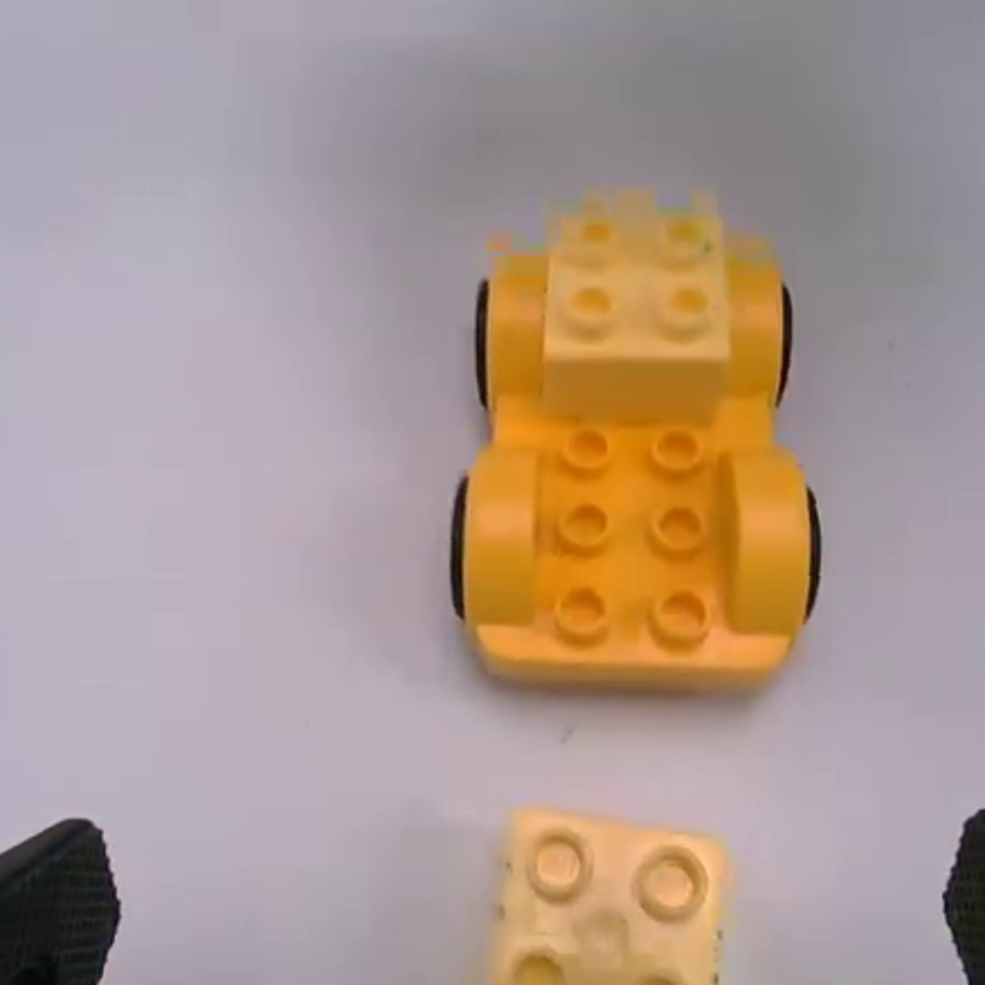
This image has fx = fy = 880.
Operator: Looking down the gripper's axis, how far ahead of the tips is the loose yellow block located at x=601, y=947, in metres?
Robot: 0.014 m
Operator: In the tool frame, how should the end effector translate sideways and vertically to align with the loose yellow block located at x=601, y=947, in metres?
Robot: 0.009 m to the right; 0.029 m down
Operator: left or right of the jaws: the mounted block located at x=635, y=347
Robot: right
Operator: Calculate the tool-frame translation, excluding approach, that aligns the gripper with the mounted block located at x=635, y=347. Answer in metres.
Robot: 0.017 m to the right; 0.038 m up
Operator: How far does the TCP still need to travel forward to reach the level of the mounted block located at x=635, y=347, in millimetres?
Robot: 78 mm
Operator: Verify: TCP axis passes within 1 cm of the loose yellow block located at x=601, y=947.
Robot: no
